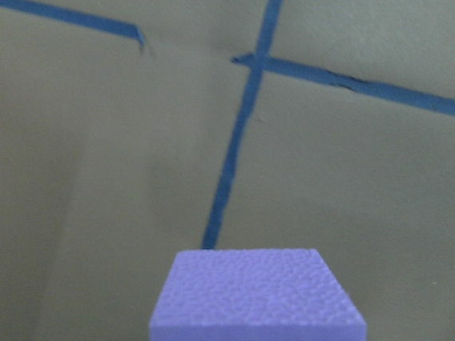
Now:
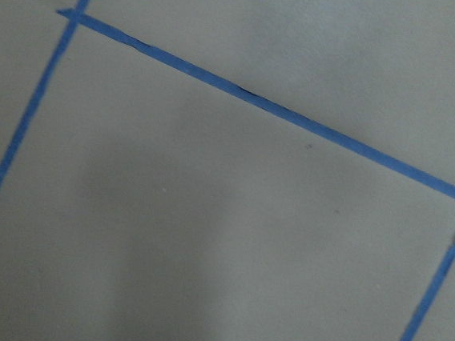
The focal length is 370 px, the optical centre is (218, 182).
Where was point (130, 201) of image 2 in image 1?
[380, 302]
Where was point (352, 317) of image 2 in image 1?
out of view
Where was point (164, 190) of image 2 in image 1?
[427, 280]
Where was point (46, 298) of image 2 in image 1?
out of view
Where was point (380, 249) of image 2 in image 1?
out of view
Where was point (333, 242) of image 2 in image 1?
out of view
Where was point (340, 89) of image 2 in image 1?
out of view
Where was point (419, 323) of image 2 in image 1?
out of view
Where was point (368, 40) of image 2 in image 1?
out of view
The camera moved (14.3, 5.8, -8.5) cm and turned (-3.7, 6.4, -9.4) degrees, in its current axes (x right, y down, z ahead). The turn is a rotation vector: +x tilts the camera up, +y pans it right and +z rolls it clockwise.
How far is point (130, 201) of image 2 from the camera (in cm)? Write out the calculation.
Same point in image 1: (380, 302)
Lens distortion: small
Corrected for the turn = (380, 302) rotated by (3.7, -6.4, 9.4) degrees = (312, 292)
Disparity in x = 312 - 130 = 182 px
Pixels from centre = 312 - 218 = 94 px
Depth = (focal length · move right - pixels from centre · move ahead) / disparity = (370 · 14.3 - 94 · (-8.5)) / 182 = (5291 - (-799)) / 182 = 6090 / 182 = 33.5 cm
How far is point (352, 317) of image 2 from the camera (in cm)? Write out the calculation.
Same point in image 1: out of view, so can't triangulate
Depth ≈ 33.4 cm
